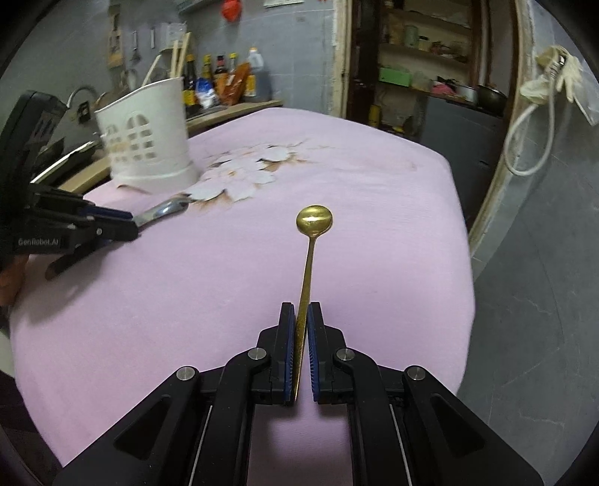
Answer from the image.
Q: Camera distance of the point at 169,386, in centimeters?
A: About 5.7 centimeters
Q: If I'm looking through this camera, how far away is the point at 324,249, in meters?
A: About 0.164 meters
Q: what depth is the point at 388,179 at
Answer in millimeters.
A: About 249 millimeters
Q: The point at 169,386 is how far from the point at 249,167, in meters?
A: About 0.257 meters
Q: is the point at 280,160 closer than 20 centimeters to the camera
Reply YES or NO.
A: NO
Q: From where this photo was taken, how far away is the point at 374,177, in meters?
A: About 0.254 meters
